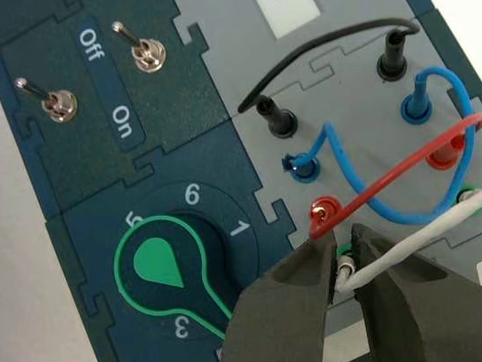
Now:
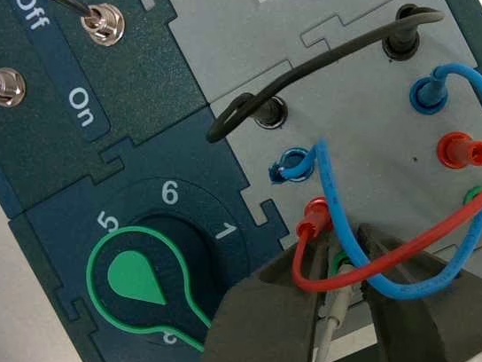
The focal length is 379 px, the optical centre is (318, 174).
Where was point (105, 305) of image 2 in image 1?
[128, 289]
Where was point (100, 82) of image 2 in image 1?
[141, 101]
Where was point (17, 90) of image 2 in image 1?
[70, 109]
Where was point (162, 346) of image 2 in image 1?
[174, 340]
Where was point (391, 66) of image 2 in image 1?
[384, 85]
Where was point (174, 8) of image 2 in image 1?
[206, 43]
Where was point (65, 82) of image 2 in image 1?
[111, 101]
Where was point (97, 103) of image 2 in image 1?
[136, 118]
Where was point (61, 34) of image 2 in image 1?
[112, 63]
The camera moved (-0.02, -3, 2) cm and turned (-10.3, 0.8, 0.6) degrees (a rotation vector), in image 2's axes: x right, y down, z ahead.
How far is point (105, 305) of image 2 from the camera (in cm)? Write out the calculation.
Match in image 1: (128, 289)
Lens distortion: small
Corrected for the turn = (128, 289) rotated by (10.3, -0.8, -0.6) degrees = (129, 220)
Parallax in y = 220 - 305 = -85 px
Pixels from centre = 220 - 174 = 46 px
Depth = (focal length * move down - pixels from centre * move ahead) / parallax = (379 * (-3) - 46 * 2) / (-85) = (-1137 - 92) / (-85) = -1229 / (-85) = 14.5 cm
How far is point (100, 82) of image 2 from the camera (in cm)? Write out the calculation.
Match in image 1: (141, 101)
Lens distortion: small
Corrected for the turn = (141, 101) rotated by (10.3, -0.8, -0.6) degrees = (124, 28)
Parallax in y = 28 - 82 = -54 px
Pixels from centre = 28 - 174 = -146 px
Depth = (focal length * move down - pixels from centre * move ahead) / parallax = (379 * (-3) - (-146) * 2) / (-54) = (-1137 - (-292)) / (-54) = -845 / (-54) = 15.6 cm
